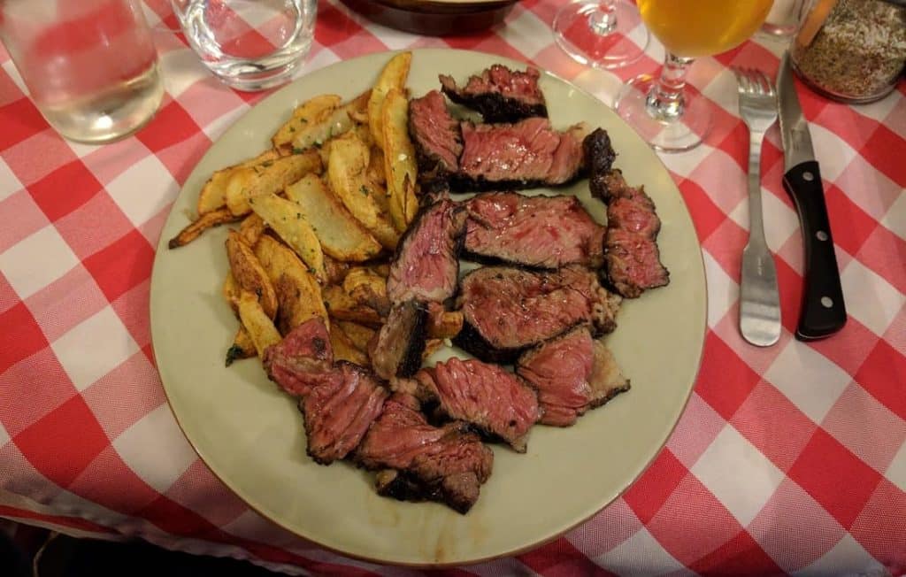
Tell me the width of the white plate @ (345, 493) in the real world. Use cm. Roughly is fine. about 29 centimetres
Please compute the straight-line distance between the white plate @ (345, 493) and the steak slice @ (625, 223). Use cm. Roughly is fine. about 22 centimetres
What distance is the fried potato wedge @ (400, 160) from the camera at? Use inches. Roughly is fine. about 20 inches
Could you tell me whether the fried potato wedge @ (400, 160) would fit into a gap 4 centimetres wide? yes
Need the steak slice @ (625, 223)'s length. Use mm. about 99 millimetres
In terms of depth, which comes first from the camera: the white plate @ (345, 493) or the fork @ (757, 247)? the white plate
